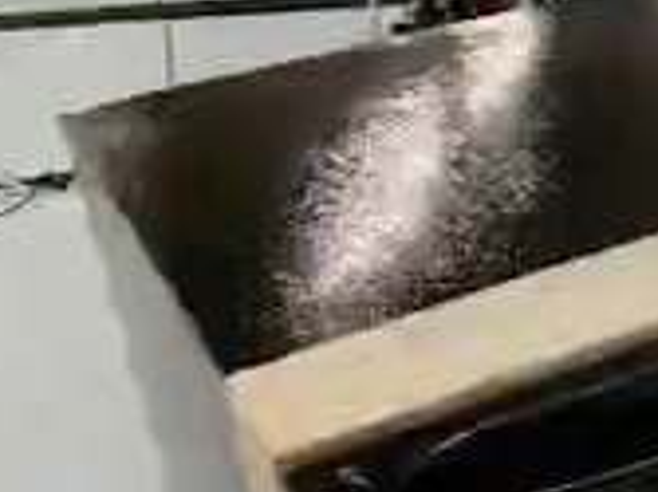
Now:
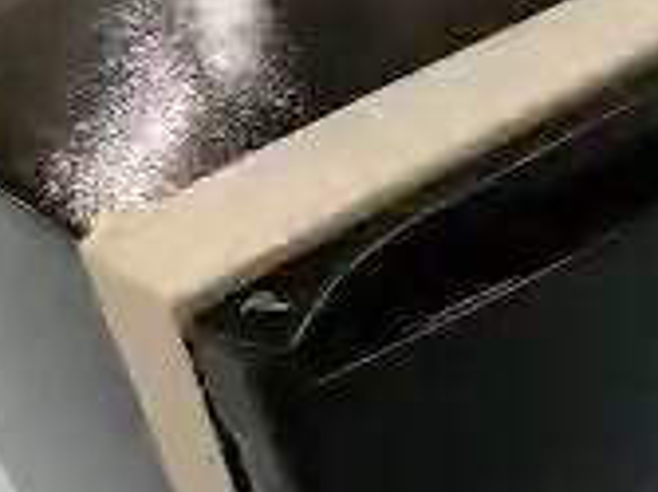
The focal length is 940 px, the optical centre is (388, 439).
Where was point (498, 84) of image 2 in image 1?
[629, 294]
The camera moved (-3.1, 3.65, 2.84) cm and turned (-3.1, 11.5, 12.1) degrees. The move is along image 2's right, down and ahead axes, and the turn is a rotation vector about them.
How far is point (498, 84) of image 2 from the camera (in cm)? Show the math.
In image 1: (629, 294)
Lens distortion: small
Without the rotation = (629, 294) rotated by (3.1, -11.5, -12.1) degrees = (398, 219)
Parallax in y = 219 - 84 = 135 px
Pixels from centre = 219 - 439 = -220 px
Depth = (focal length * move down - pixels from centre * move ahead) / parallax = (940 * 3.65 - (-220) * 2.84) / 135 = (3431 - (-624.8)) / 135 = 4055.8 / 135 = 30.0 cm
